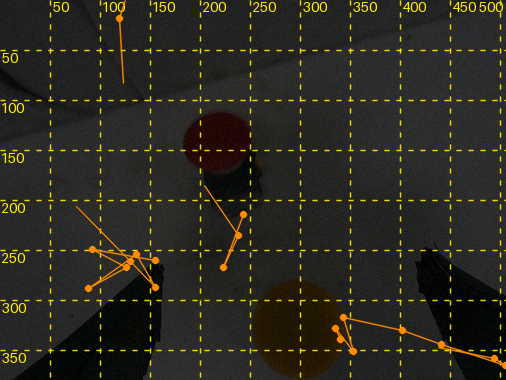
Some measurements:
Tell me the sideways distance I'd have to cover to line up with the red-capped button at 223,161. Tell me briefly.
24 mm left, roughly.
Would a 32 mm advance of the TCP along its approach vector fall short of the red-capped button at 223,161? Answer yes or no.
Yes.
